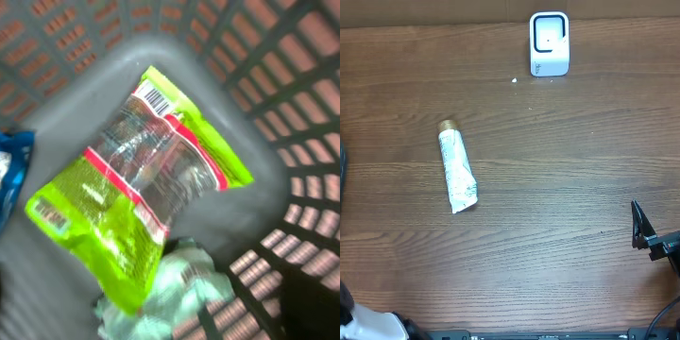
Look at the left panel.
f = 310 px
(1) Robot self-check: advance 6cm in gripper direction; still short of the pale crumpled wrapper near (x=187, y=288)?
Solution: Yes.
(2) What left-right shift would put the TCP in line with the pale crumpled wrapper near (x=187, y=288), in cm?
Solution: Right 4.2cm.
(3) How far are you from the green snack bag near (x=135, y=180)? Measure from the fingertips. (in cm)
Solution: 17.9cm.
